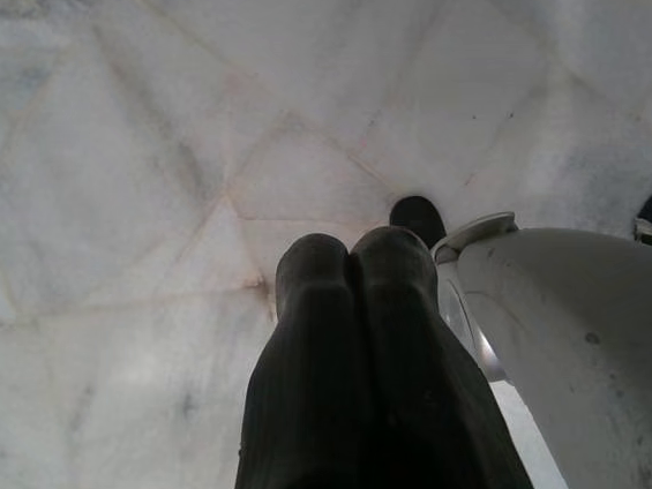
Prompt: Check whether the distance from the camera to the point at <6, 249> exceeds 140 centimeters. (yes/no)
Response: no

Prompt: Pick the nearer of the point at <54, 406> and the point at <581, 21>. Tell me briefly.
Response: I'd say the point at <581, 21>.

Prompt: Please report the distance between the lens and the point at <159, 256>. Tell me briefly.
Response: 64.9 centimeters or so.

Prompt: Depth to the point at <217, 292>, please. Tell me briefly.
Response: It's 64.8 centimeters away.

